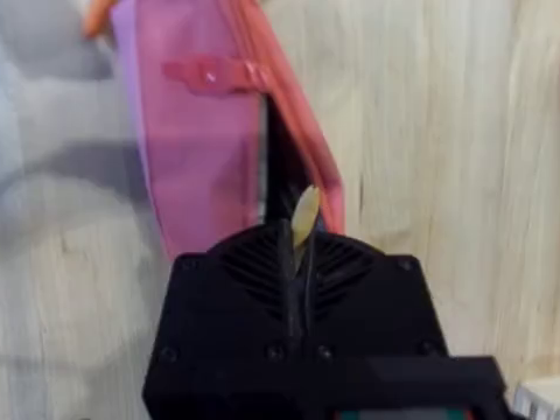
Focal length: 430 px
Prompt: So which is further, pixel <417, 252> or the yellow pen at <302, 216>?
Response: Pixel <417, 252>.

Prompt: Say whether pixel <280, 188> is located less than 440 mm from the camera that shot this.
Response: Yes.

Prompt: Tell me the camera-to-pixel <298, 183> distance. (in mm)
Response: 241 mm.

